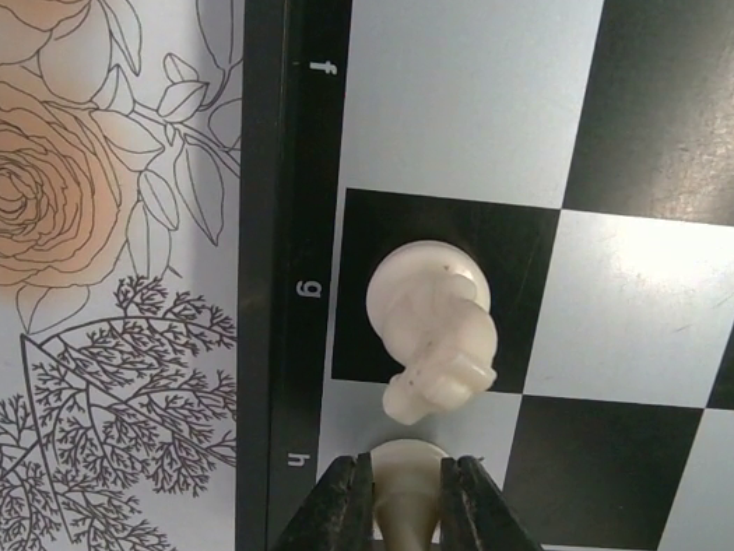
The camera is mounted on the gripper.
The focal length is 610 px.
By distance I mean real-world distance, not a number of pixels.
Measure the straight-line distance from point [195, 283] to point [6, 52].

around 1.9 inches

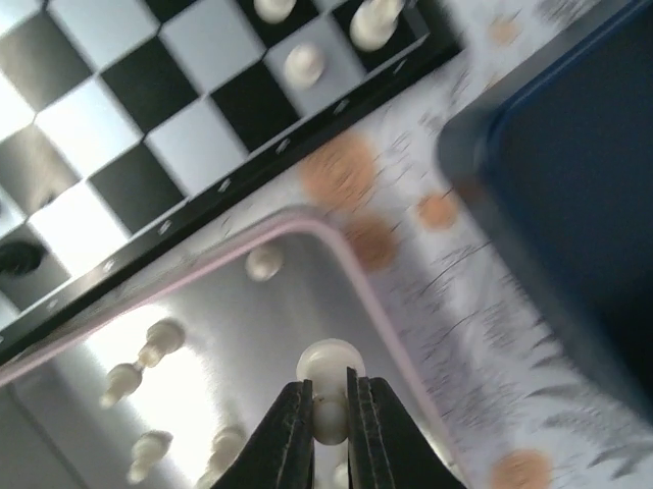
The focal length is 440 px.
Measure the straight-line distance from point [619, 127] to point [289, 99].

around 6.8 inches

